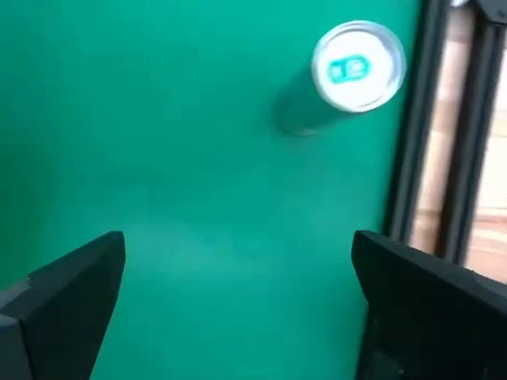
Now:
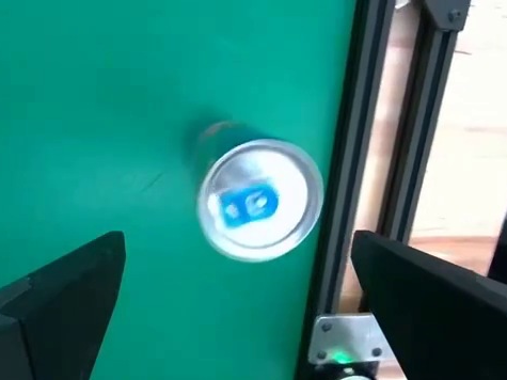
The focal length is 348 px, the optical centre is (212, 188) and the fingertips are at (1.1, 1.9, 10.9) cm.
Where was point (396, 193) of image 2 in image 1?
[459, 170]
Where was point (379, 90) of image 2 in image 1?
[441, 74]
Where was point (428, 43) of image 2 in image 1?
[482, 37]
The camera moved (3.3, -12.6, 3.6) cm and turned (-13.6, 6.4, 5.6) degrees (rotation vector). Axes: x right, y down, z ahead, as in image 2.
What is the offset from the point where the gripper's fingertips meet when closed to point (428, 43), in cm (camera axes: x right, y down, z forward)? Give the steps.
In image 1: (482, 37)
Lens distortion: small
Corrected for the turn = (482, 37) rotated by (13.6, -6.4, -5.6) degrees = (438, -84)
Parallax in y = -84 - 43 = -127 px
Pixels from centre = -84 - 188 = -272 px
Depth = (focal length * move down - pixels from centre * move ahead) / parallax = (348 * (-12.6) - (-272) * 3.6) / (-127) = (-4384.8 - (-979.2)) / (-127) = -3405.6 / (-127) = 26.8 cm
Right of the camera: about 16.8 cm
Down from the camera: about -11.4 cm
From the fingertips = (right, down, depth) - fingertips = (16.8, -11.4, 26.8) - (1.1, 1.9, 10.9) = (15.7, -13.3, 15.9) cm
Between the fingers? no
